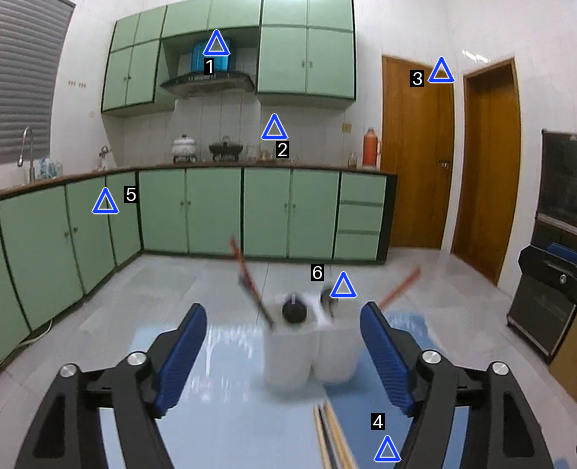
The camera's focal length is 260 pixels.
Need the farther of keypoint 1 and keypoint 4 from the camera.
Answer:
keypoint 1
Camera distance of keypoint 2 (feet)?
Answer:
7.5
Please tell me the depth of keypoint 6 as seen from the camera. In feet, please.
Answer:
5.8
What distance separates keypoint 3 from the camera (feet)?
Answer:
6.7
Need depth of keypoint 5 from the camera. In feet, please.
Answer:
4.9
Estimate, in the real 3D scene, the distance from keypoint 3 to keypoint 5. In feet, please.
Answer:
11.1
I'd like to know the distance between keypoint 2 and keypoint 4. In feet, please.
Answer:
8.0
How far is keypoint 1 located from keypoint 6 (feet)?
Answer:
7.5
